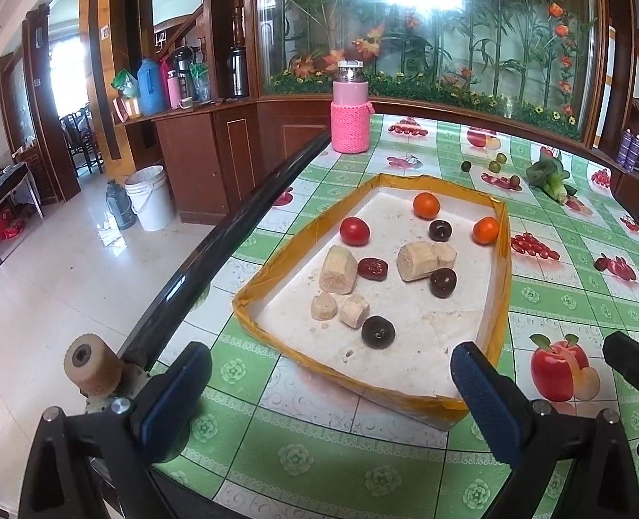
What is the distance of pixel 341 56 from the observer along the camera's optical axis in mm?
1121

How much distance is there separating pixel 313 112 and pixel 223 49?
2.160 ft

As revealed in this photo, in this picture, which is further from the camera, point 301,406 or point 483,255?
point 483,255

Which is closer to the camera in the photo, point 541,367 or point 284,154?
point 541,367

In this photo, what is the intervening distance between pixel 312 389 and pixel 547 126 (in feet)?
5.259

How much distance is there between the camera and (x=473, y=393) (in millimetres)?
80

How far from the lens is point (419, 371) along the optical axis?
0.197 meters

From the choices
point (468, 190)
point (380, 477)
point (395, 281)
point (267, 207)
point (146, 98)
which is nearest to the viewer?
point (380, 477)

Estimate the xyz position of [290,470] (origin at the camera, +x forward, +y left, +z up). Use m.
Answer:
(0.149, 0.020, -0.134)

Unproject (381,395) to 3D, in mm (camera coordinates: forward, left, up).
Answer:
(153, -36, -79)

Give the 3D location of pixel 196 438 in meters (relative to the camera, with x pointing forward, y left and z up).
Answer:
(0.163, 0.088, -0.126)

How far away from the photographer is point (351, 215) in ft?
1.172

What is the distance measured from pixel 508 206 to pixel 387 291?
28.9cm

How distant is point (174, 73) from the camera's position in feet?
3.993

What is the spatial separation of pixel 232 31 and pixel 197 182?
0.925 m

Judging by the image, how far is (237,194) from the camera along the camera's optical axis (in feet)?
5.247

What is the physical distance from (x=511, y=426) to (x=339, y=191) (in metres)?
0.396

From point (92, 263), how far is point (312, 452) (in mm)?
2027

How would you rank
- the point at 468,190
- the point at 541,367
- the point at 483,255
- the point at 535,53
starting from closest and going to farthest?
the point at 541,367
the point at 483,255
the point at 468,190
the point at 535,53

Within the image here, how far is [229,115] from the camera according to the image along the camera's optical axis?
130.1 centimetres

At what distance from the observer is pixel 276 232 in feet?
1.132

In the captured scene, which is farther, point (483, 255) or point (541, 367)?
point (483, 255)

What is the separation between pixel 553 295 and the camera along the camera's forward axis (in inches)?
9.66
